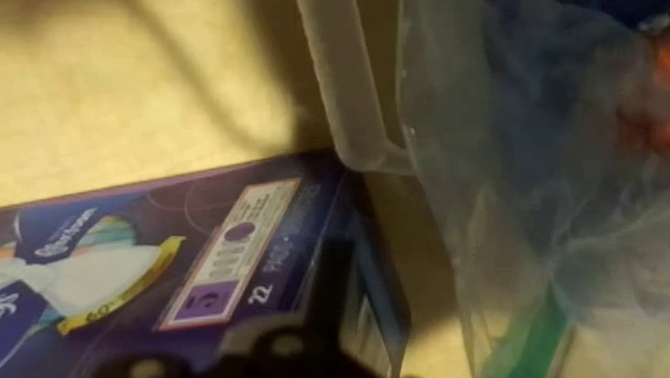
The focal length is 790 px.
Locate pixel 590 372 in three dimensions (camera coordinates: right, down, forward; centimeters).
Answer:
(7.7, 5.5, 23.0)

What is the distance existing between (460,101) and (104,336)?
130 millimetres

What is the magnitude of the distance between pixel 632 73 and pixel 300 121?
0.141 m

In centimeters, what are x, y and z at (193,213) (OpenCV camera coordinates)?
(-5.3, 0.9, 30.7)

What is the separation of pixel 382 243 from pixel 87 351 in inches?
5.27

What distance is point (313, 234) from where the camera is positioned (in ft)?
0.885

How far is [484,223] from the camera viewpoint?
24.6 centimetres

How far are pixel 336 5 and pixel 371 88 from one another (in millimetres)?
31

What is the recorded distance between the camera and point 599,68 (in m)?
0.232

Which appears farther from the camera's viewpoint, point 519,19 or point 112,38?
point 112,38

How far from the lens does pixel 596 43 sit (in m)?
0.230

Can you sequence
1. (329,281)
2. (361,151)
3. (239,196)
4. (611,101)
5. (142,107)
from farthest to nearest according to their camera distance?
(142,107) > (239,196) > (361,151) > (611,101) > (329,281)

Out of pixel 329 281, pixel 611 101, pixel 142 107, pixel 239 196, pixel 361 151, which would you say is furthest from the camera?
pixel 142 107

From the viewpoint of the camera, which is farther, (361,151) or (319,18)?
(361,151)

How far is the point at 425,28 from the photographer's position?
23.9 centimetres

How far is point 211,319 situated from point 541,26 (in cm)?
13.1

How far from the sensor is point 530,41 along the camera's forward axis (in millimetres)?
234

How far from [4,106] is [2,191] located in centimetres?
4.5

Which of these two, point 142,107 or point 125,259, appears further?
point 142,107

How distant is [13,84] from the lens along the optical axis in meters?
0.345

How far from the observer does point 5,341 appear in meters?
0.265

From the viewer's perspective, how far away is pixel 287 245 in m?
0.264

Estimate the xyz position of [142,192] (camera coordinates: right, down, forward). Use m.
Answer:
(-0.080, 0.001, 0.344)
